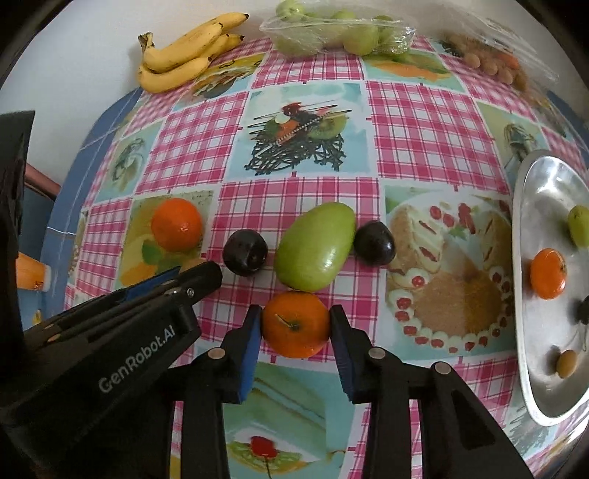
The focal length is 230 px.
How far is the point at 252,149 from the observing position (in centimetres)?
17.9

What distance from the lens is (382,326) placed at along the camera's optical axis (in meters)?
0.124

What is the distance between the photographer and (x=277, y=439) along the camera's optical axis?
0.116m

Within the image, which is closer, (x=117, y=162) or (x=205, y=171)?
(x=205, y=171)

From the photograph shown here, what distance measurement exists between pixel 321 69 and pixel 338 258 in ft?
0.729

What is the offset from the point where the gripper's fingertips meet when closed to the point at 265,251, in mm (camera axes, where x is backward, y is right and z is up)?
(-10, -18, 38)

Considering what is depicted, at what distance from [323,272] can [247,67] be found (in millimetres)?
293

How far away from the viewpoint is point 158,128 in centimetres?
23.1

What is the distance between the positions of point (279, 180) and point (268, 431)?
18.2cm

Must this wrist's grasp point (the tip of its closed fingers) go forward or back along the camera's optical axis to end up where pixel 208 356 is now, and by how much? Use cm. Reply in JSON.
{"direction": "back", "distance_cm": 5.4}

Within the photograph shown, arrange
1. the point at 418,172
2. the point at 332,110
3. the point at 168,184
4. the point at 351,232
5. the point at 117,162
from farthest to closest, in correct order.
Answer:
the point at 117,162
the point at 168,184
the point at 332,110
the point at 418,172
the point at 351,232

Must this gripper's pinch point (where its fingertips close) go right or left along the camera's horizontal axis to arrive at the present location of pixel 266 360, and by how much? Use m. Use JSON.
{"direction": "left", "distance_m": 0.019}

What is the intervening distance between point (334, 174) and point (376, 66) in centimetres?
16.6

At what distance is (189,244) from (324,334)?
0.112m

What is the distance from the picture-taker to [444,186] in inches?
5.27

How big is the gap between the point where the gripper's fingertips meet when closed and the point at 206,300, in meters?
0.069

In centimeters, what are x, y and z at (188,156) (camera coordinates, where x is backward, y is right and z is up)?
(-19.8, -10.7, 9.9)

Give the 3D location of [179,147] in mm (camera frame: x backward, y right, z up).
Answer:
(-206, -126, 117)

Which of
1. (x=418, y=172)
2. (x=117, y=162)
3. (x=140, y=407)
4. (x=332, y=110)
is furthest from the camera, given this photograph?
(x=117, y=162)

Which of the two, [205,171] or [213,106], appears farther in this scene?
[213,106]

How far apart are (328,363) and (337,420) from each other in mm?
41

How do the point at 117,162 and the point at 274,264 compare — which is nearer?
the point at 274,264

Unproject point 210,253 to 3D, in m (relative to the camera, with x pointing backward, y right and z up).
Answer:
(-0.163, -0.063, 0.000)

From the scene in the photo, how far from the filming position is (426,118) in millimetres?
149

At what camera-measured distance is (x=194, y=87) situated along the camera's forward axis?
24.2cm

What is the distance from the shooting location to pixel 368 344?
0.085 meters

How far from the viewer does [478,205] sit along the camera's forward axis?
0.408 feet
